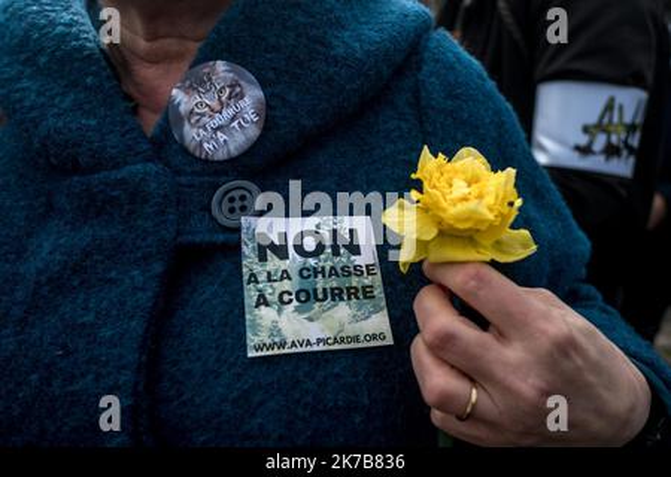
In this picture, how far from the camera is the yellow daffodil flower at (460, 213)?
about 55.9 centimetres
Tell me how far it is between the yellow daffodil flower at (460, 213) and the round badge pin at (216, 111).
about 17.9 centimetres
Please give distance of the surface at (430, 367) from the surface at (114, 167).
about 21.9 centimetres
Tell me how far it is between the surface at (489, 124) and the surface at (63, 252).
about 26.9 centimetres
